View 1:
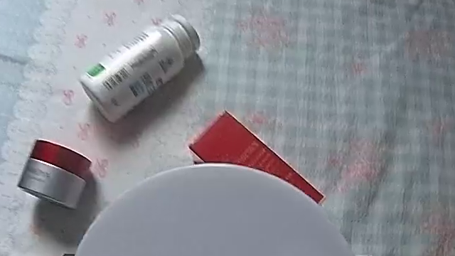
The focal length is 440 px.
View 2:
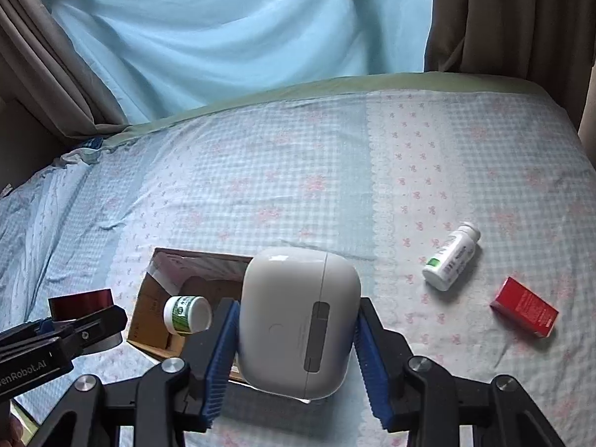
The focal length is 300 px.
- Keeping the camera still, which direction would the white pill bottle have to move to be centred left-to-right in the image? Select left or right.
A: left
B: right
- A
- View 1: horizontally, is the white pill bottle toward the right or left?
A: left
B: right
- A
